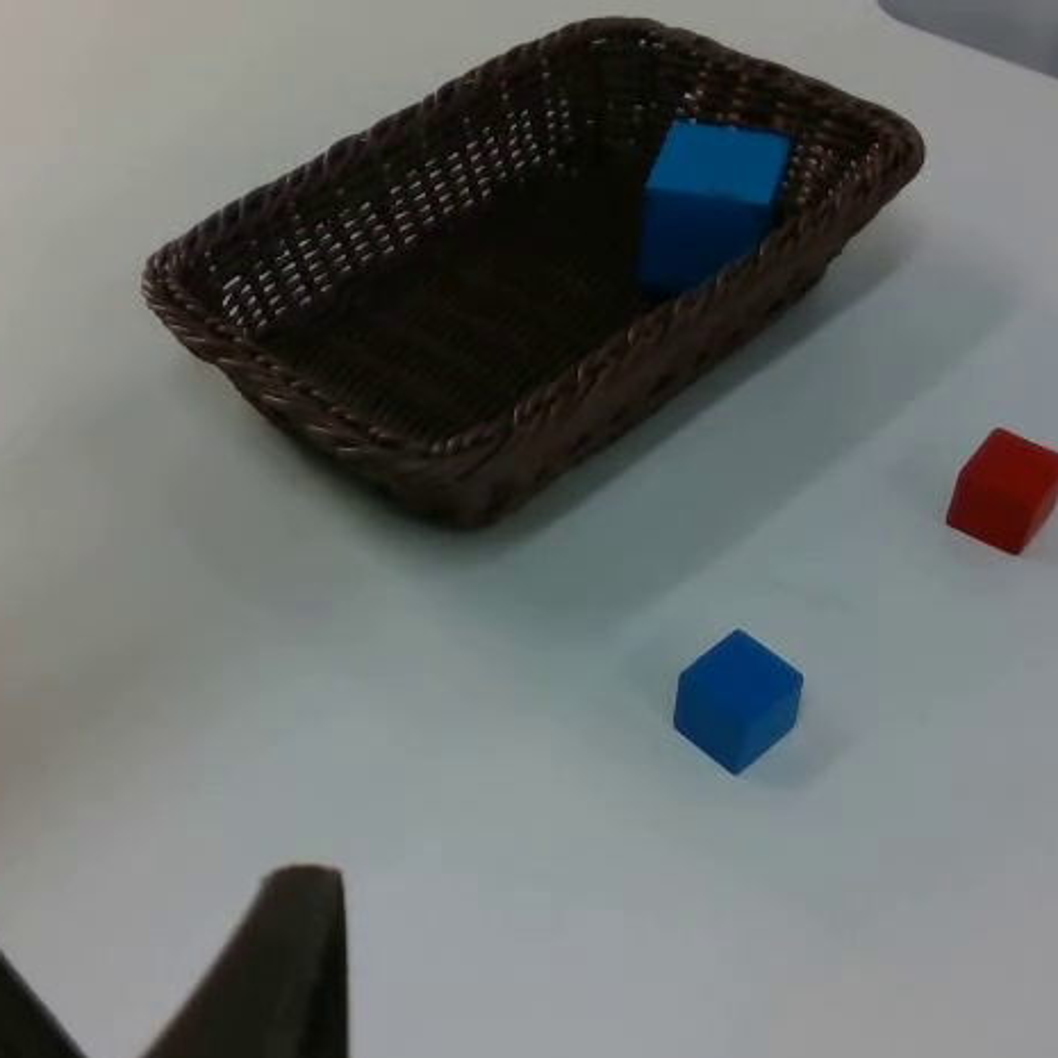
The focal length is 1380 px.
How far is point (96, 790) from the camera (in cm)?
48.2
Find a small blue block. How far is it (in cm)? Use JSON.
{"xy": [738, 699], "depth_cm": 45.8}
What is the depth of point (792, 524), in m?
0.549
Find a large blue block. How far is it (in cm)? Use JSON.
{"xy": [715, 203], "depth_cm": 58.0}
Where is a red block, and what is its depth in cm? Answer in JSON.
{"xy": [1006, 488], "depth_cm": 51.5}
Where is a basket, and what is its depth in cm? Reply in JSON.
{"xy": [362, 431], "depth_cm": 49.0}
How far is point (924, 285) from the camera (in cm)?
64.5
